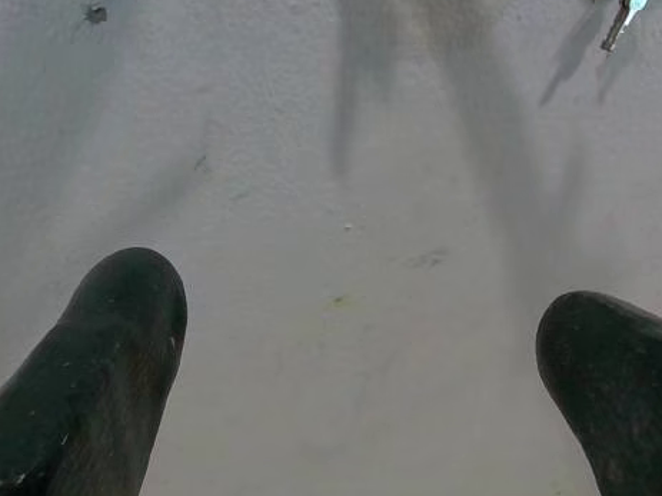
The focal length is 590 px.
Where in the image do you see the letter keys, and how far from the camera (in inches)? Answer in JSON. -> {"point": null, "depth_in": null}
